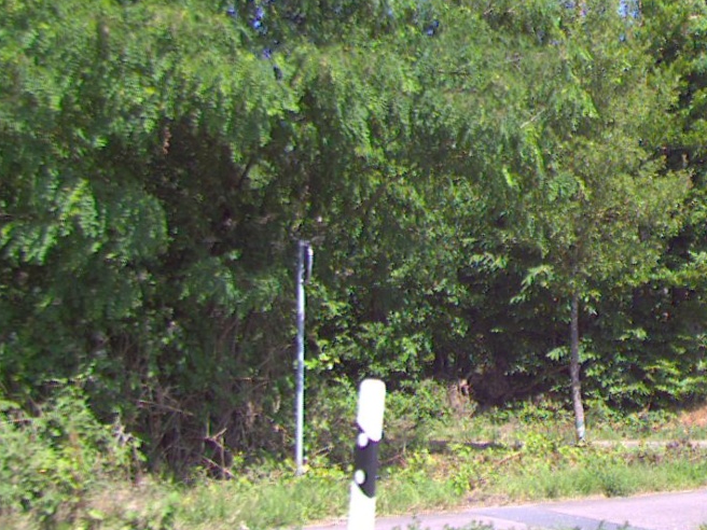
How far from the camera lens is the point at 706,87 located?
19838mm

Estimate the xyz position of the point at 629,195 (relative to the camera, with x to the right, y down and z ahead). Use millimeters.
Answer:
(3384, -823, 12653)

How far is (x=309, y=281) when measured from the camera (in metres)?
11.8

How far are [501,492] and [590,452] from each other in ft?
6.87

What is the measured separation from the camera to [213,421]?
1244 cm

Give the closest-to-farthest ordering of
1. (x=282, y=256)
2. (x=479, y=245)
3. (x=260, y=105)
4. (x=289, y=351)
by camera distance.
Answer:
1. (x=260, y=105)
2. (x=289, y=351)
3. (x=282, y=256)
4. (x=479, y=245)

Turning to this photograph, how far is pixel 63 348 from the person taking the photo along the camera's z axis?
10.3 metres

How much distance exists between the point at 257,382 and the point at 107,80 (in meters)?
5.22

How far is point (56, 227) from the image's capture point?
955cm

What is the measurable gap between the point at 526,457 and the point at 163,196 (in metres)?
4.82

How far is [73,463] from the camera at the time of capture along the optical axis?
9309mm

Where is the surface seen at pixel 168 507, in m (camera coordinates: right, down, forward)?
(-1.53, 1.99, 9.34)

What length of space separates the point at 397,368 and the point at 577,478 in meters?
10.5

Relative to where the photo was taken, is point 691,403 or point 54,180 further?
point 691,403

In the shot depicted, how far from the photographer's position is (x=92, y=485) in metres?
9.05

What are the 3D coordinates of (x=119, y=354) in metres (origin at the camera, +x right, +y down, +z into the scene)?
(-2.27, 0.88, 11.10)

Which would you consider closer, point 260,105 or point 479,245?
point 260,105

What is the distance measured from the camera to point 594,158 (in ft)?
41.5

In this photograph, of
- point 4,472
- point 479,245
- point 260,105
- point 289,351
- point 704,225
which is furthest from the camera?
point 704,225

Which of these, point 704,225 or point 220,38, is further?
point 704,225

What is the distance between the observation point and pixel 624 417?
61.1ft

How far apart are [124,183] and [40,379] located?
2110mm

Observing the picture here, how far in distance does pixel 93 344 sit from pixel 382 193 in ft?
17.6
